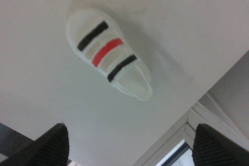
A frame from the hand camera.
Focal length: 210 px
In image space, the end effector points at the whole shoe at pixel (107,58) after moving up.
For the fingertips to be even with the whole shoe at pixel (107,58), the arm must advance 0.116 meters.
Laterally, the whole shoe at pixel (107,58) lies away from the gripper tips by 0.021 meters left.
